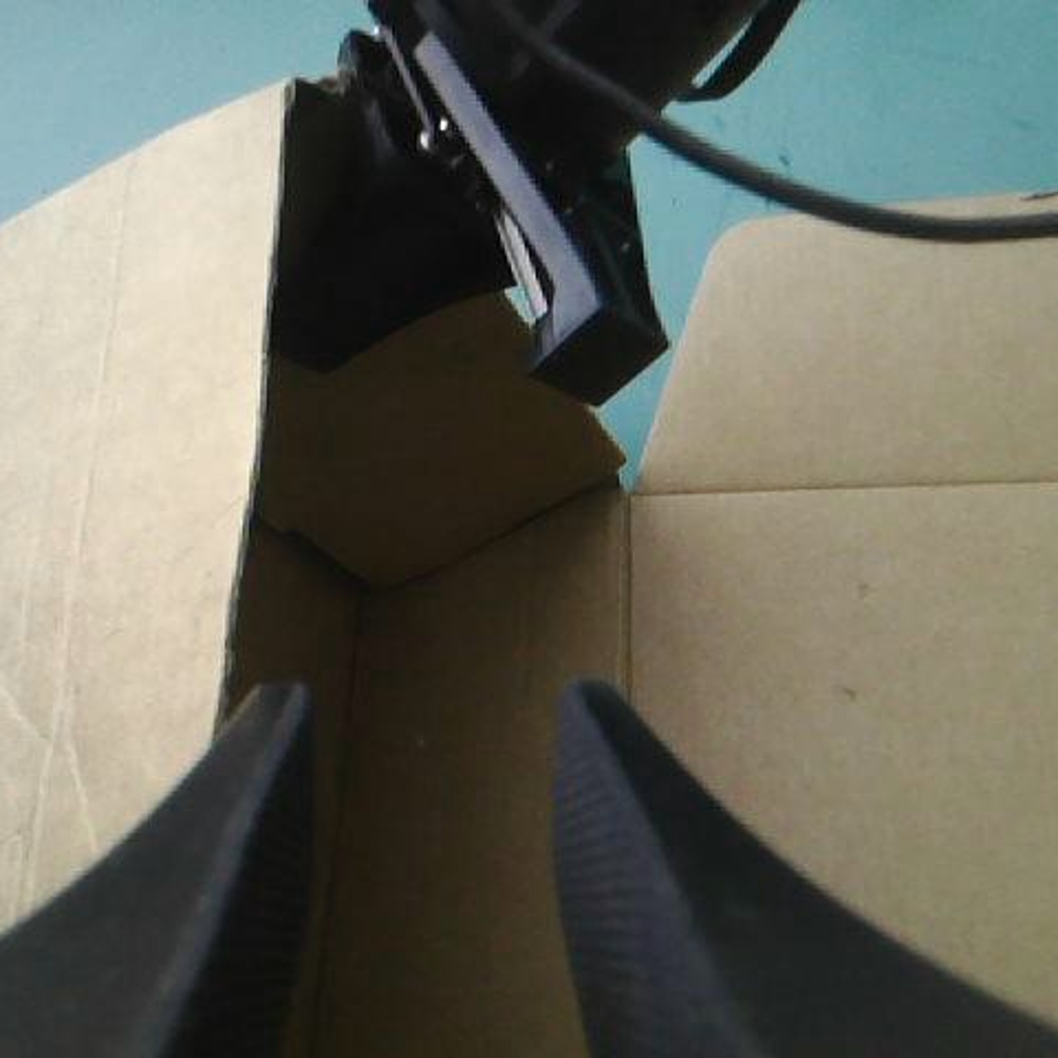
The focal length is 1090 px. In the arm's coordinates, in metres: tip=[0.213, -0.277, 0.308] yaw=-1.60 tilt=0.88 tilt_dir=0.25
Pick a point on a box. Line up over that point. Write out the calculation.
Box: pixel (865, 585)
Spot straight below the gripper: (702, 922)
Error right in the image: about 0.061 m
Error up in the image: about 0.091 m
Image right, in the arm's axes = (cos(yaw), sin(yaw)) = (cos(-1.60), sin(-1.60)) = (-0.029, -1.000)
Image up, in the arm's axes = (-sin(yaw), cos(yaw)) = (1.000, -0.029)
Move = error right * image right + error up * image up = 0.061 * (-0.029, -1.000) + 0.091 * (1.000, -0.029) = (0.089, -0.064) m
New position = tip + move = (0.213, -0.277) + (0.089, -0.064) = (0.302, -0.341) m
Distance to move = sqrt(0.089^2 + (-0.064)^2) = 0.110 m
Lined up already (within 0.02 m)? 0.110 >= 0.02, so no
